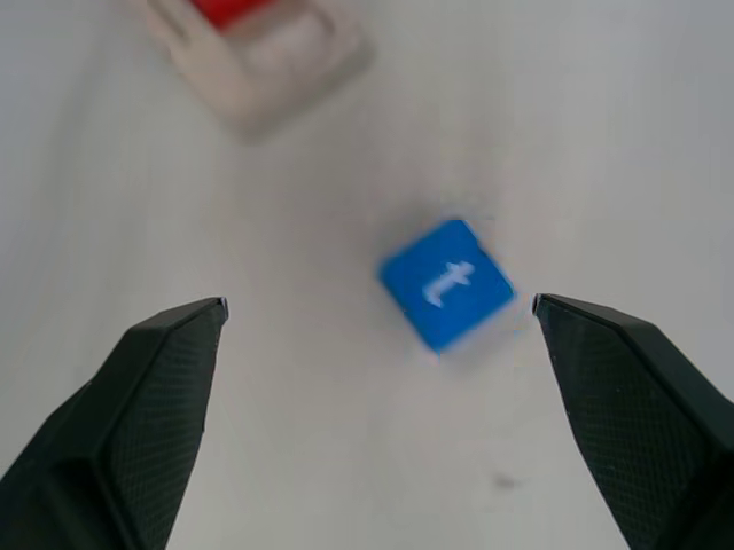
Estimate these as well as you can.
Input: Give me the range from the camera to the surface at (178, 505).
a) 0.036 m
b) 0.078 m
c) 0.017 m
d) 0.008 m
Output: b)
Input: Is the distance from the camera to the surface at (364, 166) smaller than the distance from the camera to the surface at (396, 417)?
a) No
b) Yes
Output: a)
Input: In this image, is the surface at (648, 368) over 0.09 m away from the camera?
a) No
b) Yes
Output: a)
